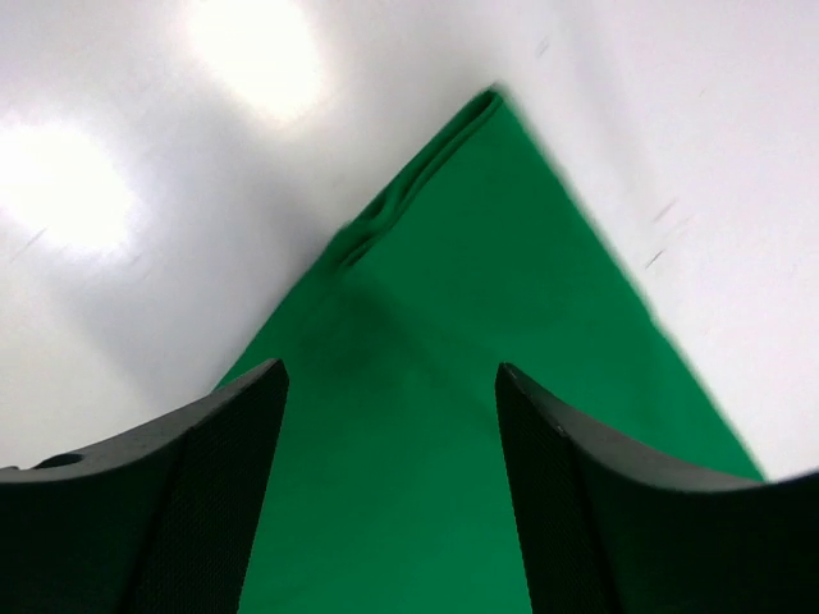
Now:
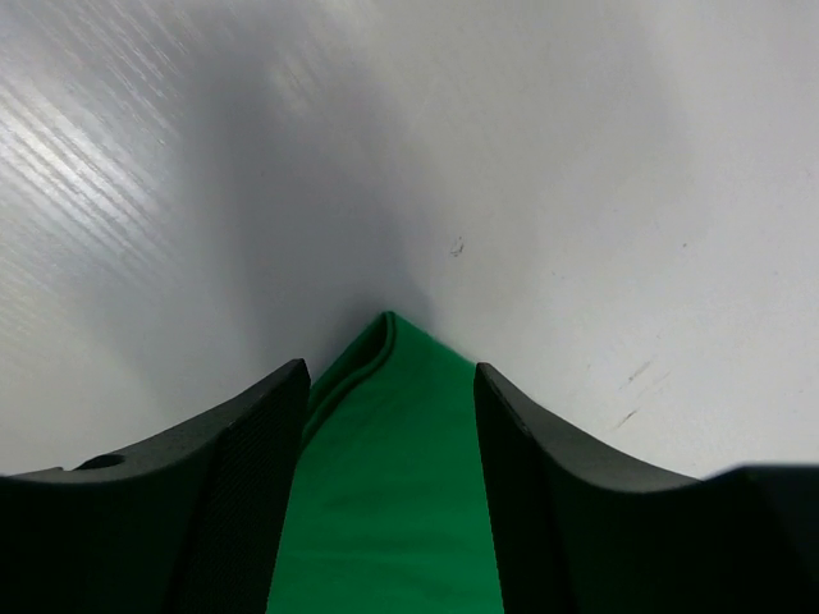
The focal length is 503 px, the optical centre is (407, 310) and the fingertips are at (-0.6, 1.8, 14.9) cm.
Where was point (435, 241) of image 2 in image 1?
[526, 36]
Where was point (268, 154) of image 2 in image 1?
out of view
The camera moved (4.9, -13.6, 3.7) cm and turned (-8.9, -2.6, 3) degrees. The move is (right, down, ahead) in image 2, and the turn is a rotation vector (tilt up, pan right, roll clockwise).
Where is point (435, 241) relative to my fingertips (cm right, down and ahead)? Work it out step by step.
Match in image 1: (526, 36)
Lens distortion: small
With the camera's turn undone = (526, 36) rotated by (8.9, 2.6, -3) degrees = (546, -87)
Shift in y = -87 - 241 = -328 px
Pixels from centre = -87 - 310 = -397 px
Depth = (focal length · move down - pixels from centre · move ahead) / shift = (503 · (-13.6) - (-397) · 3.7) / (-328) = (-6840.8 - (-1468.9)) / (-328) = -5371.9 / (-328) = 16.4 cm
Right of the camera = (x - centre x) · depth / focal length = (435 - 407) · 16.4 / 503 = 0.9 cm
Down from the camera = (y - centre y) · depth / focal length = (241 - 310) · 16.4 / 503 = -2.2 cm
From the fingertips = (right, down, depth) - fingertips = (0.9, -2.2, 16.4) - (-0.6, 1.8, 14.9) = (1.5, -4.0, 1.5) cm
Between the fingers? no
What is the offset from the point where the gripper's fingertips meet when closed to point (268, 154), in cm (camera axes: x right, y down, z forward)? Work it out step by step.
Match in image 1: out of view, so can't triangulate
Depth ≈ 14.0 cm
Right of the camera = (x - centre x) · depth / focal length = (268 - 407) · 14.0 / 503 = -3.9 cm
Down from the camera = (y - centre y) · depth / focal length = (154 - 310) · 14.0 / 503 = -4.3 cm
From the fingertips = (right, down, depth) - fingertips = (-3.9, -4.3, 14.0) - (-0.6, 1.8, 14.9) = (-3.3, -6.1, -0.9) cm
Between the fingers? no
